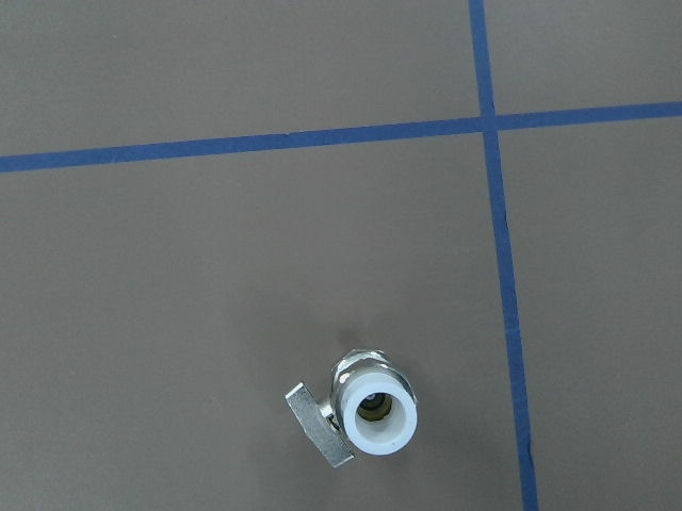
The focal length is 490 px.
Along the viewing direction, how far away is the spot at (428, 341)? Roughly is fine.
32 cm.
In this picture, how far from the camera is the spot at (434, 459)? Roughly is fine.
32 cm.
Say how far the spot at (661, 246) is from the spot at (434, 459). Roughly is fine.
21 cm.
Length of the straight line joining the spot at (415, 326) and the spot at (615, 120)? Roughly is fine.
19 cm.
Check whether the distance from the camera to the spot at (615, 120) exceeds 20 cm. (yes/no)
Yes.
